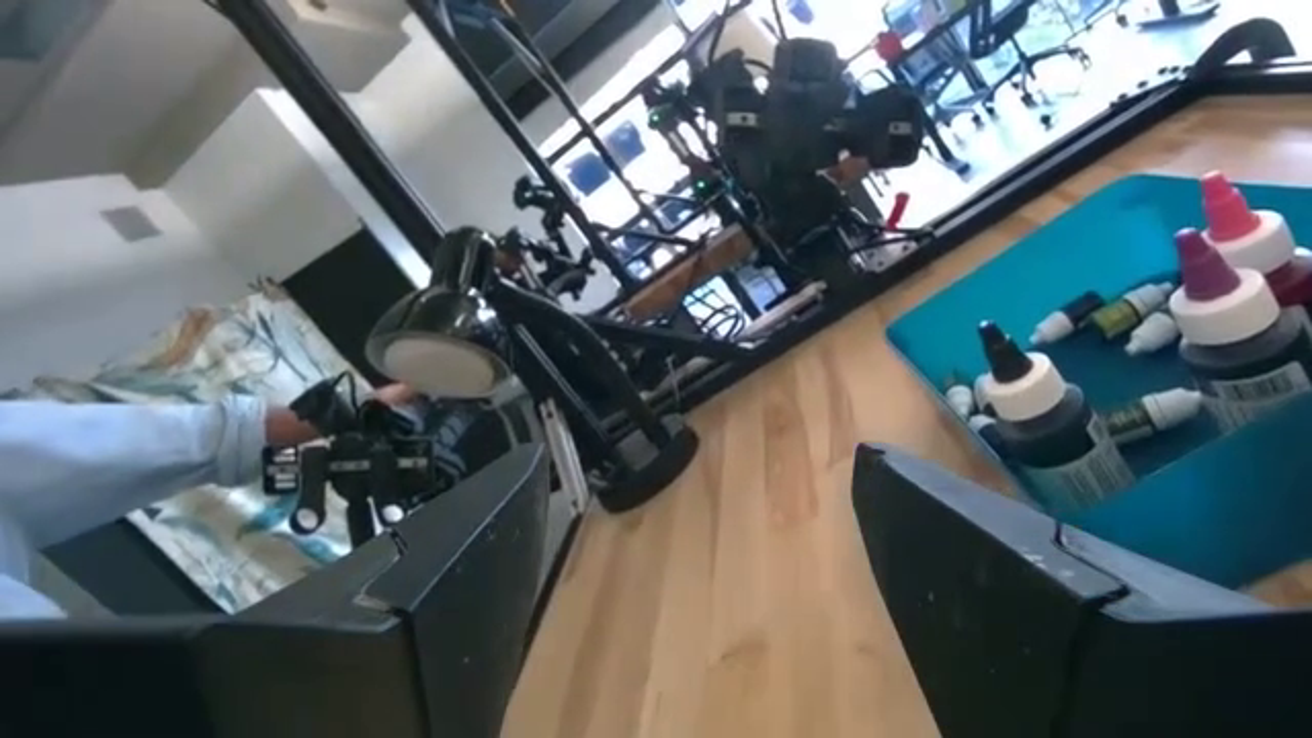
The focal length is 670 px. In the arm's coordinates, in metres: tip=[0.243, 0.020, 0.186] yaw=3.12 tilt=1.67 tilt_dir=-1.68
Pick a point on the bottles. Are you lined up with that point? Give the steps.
Bottles: at (1228, 304)
Spot straight below the gripper: below the image
Error right in the image ≈ 0.153 m
Error up in the image ≈ 0.121 m
Image right, in the arm's axes = (cos(yaw), sin(yaw)) = (cos(3.12), sin(3.12)) = (-1.000, 0.022)
Image up, in the arm's axes = (-sin(yaw), cos(yaw)) = (-0.022, -1.000)
Move = error right × image right + error up × image up = 0.153 × (-1.000, 0.022) + 0.121 × (-0.022, -1.000) = (-0.156, -0.118) m
Target = tip + move = (0.243, 0.020) + (-0.156, -0.118) = (0.087, -0.098) m
Length of the move = √((-0.156)² + (-0.118)²) = 0.196 m
Lined up (within 0.02 m)? 0.196 ≥ 0.02, so no
